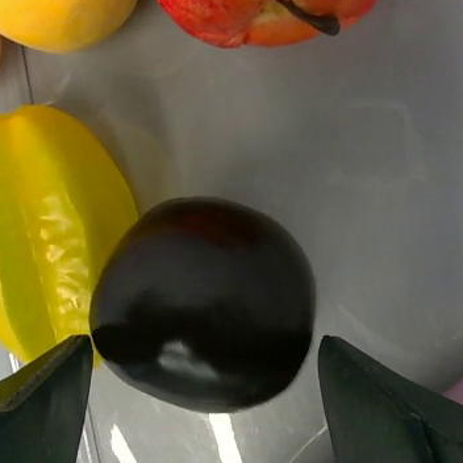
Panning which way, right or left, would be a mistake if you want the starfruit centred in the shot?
right
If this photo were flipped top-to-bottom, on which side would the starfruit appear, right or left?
left
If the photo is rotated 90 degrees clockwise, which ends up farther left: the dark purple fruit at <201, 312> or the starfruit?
the dark purple fruit
